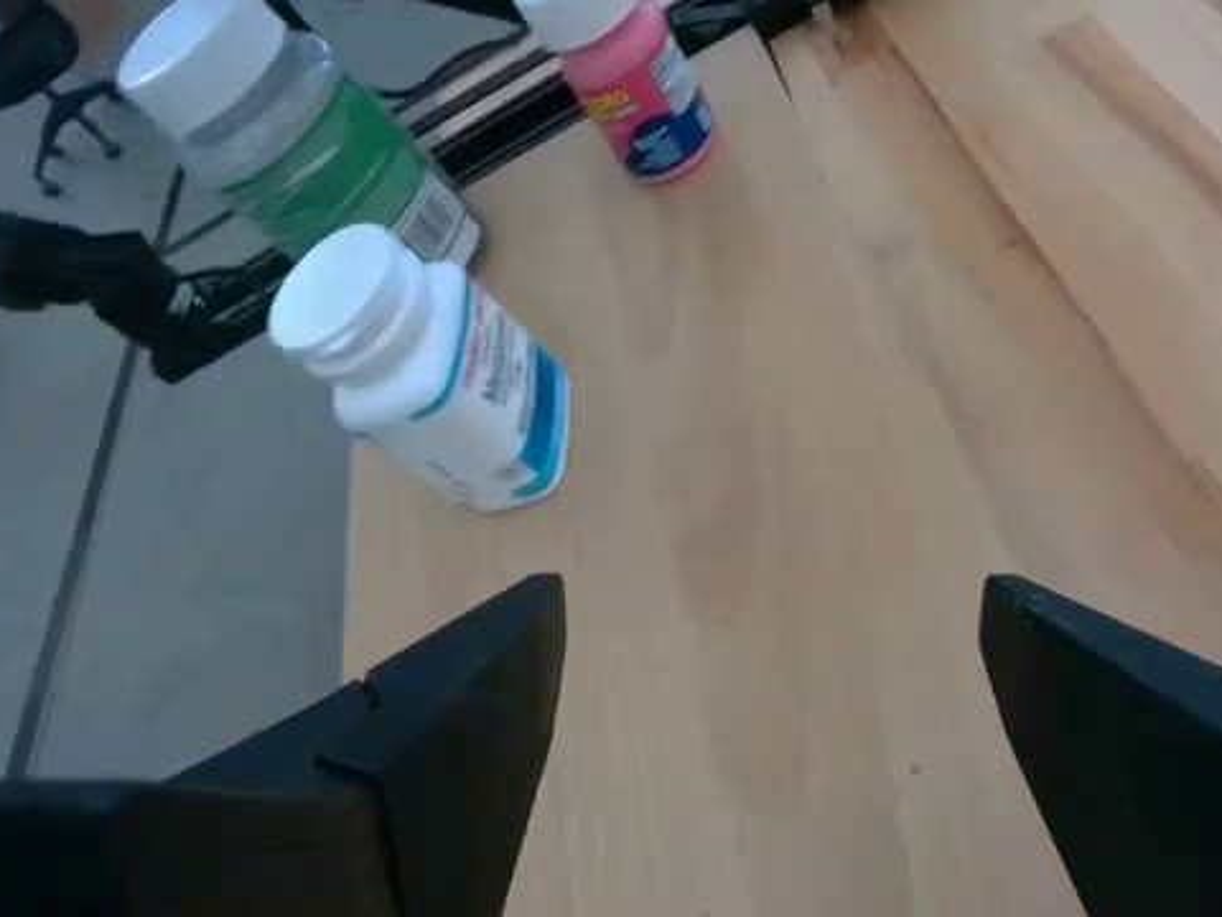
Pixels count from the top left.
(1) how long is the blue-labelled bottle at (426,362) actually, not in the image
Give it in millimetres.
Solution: 92 millimetres
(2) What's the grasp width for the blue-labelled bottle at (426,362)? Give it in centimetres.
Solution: 5 centimetres
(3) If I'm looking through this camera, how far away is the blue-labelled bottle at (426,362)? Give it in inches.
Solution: 8 inches
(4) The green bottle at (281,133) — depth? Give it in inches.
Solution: 9 inches
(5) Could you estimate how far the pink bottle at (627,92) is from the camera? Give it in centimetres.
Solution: 27 centimetres
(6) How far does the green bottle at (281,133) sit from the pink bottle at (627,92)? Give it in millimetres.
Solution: 106 millimetres
